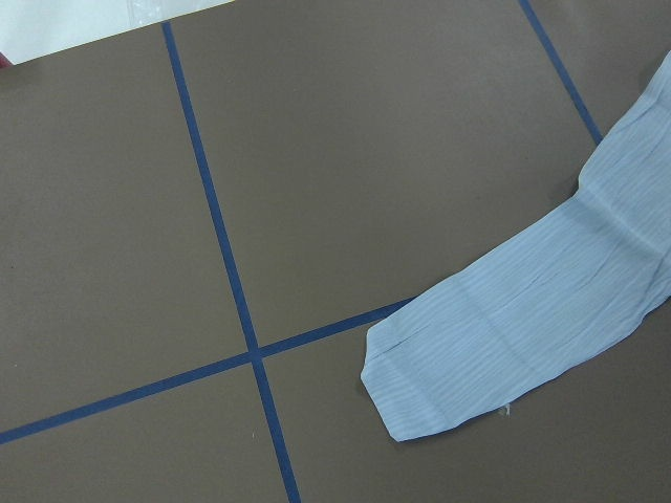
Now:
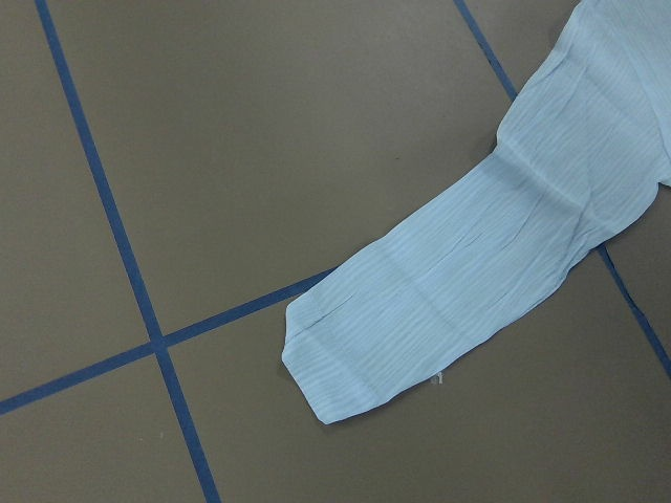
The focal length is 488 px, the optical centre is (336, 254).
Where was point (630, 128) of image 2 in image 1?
out of view
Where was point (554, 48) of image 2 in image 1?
[643, 94]
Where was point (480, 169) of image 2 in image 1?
[560, 211]
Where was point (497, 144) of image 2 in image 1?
[578, 187]
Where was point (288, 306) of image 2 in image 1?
[369, 330]
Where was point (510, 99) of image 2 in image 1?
[594, 143]
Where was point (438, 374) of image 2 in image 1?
[506, 406]
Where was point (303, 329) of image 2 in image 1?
[381, 352]
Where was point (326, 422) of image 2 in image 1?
[397, 440]
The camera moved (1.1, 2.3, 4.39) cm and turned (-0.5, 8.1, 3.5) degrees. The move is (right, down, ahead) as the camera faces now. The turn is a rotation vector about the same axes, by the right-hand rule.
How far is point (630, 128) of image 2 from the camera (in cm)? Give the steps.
In image 1: out of view, so can't triangulate
Depth ≈ 49.4 cm
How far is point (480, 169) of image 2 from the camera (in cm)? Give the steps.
In image 1: (560, 211)
Lens distortion: small
Corrected for the turn = (560, 211) rotated by (0.5, -8.1, -3.5) degrees = (478, 198)
Shift in y = 198 - 169 = 29 px
Pixels from centre = 198 - 254 = -56 px
Depth = (focal length × move down - pixels from centre × move ahead) / shift = (488 × 2.3 - (-56) × 4.39) / 29 = (1122.4 - (-245.84)) / 29 = 1368.24 / 29 = 47.2 cm
